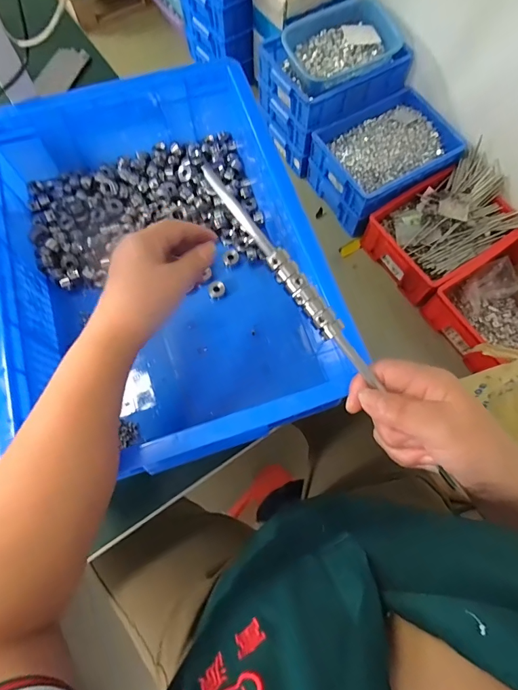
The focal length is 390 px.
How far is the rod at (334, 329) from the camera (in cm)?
29.5
